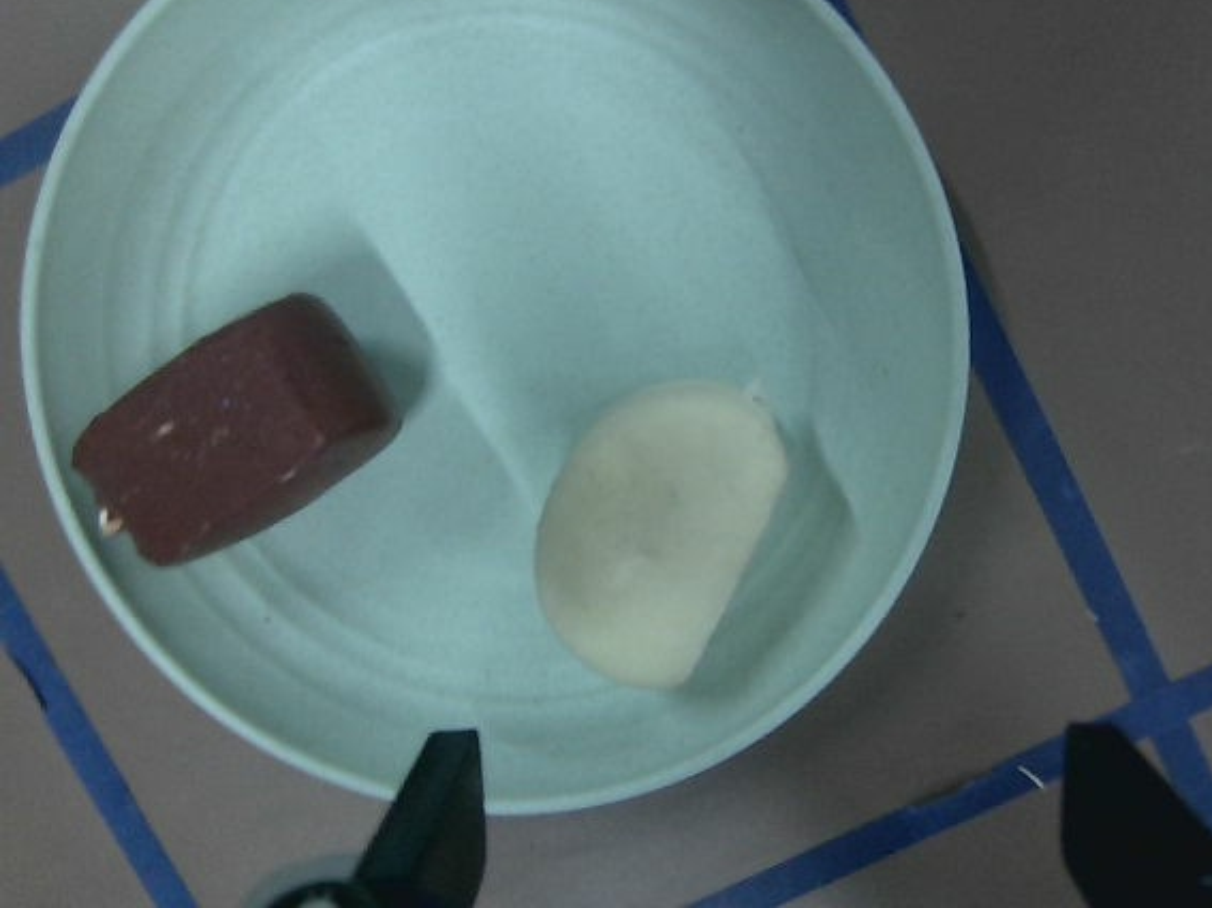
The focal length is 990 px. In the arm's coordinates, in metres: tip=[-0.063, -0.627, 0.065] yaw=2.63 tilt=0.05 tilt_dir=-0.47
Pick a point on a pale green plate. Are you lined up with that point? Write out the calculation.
Pale green plate: at (567, 144)
Where the gripper would land: (759, 644)
Gap right in the picture ≈ -0.041 m
Gap up in the picture ≈ 0.105 m
Picture right, in the arm's axes = (cos(yaw), sin(yaw)) = (cos(2.63), sin(2.63)) = (-0.872, 0.490)
Picture up, in the arm's axes = (-sin(yaw), cos(yaw)) = (-0.490, -0.872)
Move = gap right · picture right + gap up · picture up = -0.041 · (-0.872, 0.490) + 0.105 · (-0.490, -0.872) = (-0.016, -0.112) m
Target = tip + move = (-0.063, -0.627) + (-0.016, -0.112) = (-0.079, -0.739) m
Distance to move = √((-0.016)² + (-0.112)²) = 0.113 m
Lined up (within 0.02 m)? 0.113 ≥ 0.02, so no
